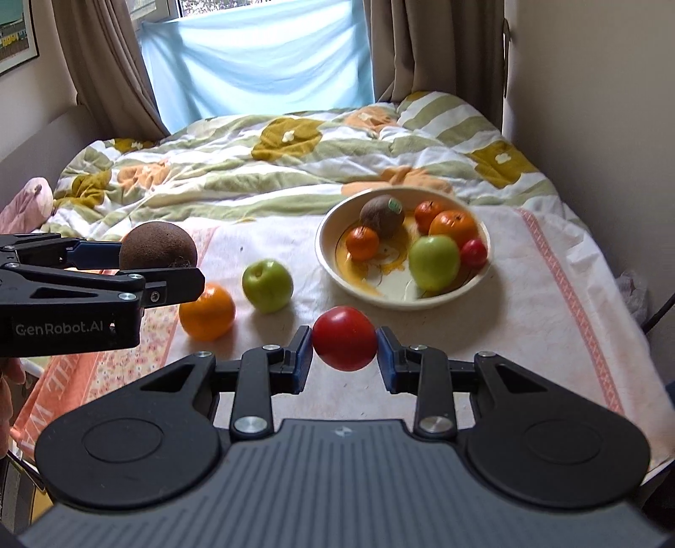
distance from the blue cloth located at (257, 63) to the surface at (360, 301)?
=> Somewhere around 1454 millimeters.
please estimate depth for the surface at (104, 170)
=> The camera is 1038 millimeters from the surface at (104, 170).
Need the farther of the blue cloth located at (257, 63) and the flowered quilt located at (295, 168) from the camera.
=> I think the blue cloth.
How far is the surface at (147, 126) from where the picture was taken?
=> That's 1305 millimeters.
